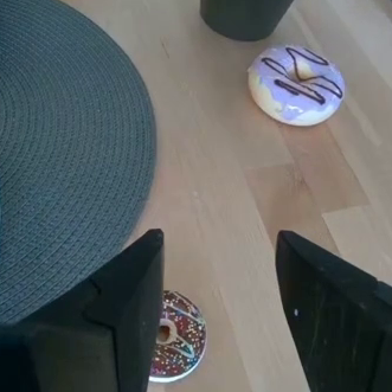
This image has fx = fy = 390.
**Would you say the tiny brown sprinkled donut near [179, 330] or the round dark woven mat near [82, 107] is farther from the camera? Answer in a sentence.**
Of the tiny brown sprinkled donut near [179, 330] and the round dark woven mat near [82, 107], the one with the larger depth is the round dark woven mat.

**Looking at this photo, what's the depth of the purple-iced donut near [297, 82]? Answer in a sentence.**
From the look of it, the purple-iced donut near [297, 82] is 32 cm from the camera.

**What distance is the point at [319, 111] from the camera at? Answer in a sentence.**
The point at [319, 111] has a depth from the camera of 31 cm.

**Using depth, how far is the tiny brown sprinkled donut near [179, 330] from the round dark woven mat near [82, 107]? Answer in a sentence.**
The tiny brown sprinkled donut near [179, 330] and the round dark woven mat near [82, 107] sit about 19 cm from each other.

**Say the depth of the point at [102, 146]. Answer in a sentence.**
Along the camera's viewing axis, the point at [102, 146] is 29 cm out.

